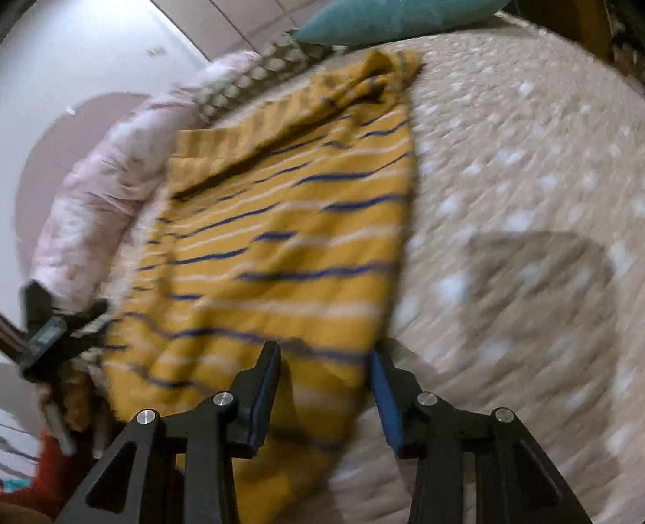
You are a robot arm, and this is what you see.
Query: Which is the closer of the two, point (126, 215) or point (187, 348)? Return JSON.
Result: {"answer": "point (187, 348)"}
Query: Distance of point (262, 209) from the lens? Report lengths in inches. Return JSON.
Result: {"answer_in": 8.4}
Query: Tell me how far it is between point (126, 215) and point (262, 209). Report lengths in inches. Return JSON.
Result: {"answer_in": 24.7}
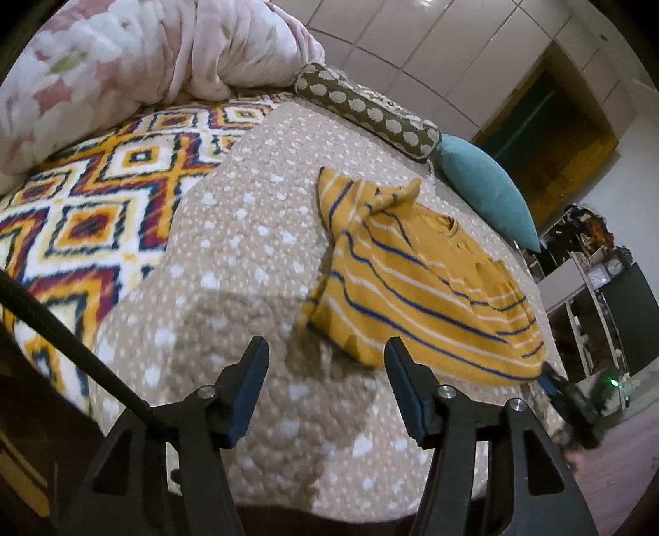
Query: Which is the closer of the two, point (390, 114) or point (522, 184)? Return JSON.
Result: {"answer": "point (390, 114)"}
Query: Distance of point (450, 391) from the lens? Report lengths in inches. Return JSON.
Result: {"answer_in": 2.8}
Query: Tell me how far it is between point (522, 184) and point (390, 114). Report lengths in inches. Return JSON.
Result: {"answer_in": 118.4}
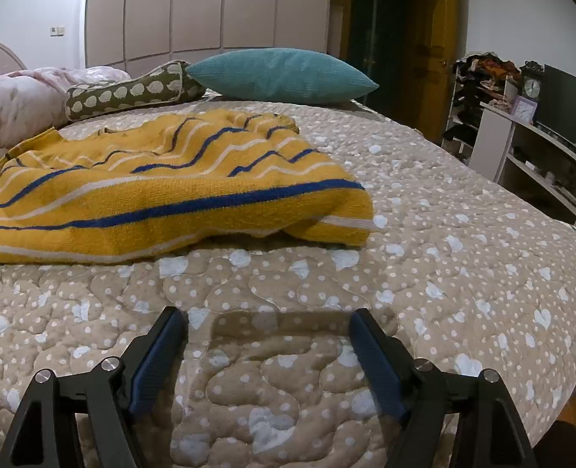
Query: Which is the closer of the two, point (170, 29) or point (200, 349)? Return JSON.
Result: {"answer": "point (200, 349)"}
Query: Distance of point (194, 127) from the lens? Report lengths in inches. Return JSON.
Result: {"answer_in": 6.8}
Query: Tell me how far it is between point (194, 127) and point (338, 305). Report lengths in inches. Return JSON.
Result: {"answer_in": 6.1}
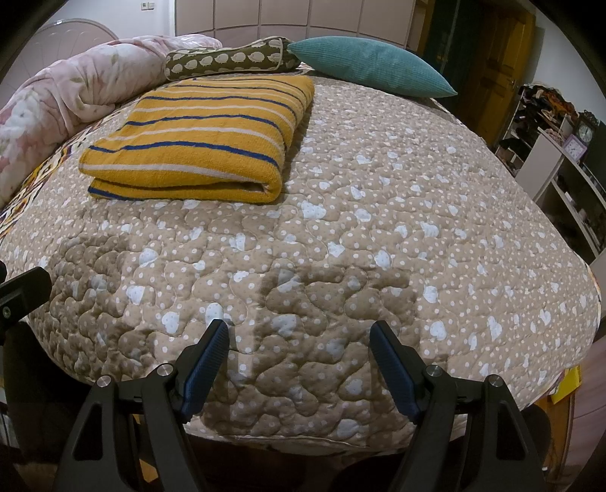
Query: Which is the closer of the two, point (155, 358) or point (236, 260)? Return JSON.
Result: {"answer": "point (155, 358)"}
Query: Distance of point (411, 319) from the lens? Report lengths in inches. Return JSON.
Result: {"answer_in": 4.9}
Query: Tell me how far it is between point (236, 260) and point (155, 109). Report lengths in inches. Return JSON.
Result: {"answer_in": 7.6}
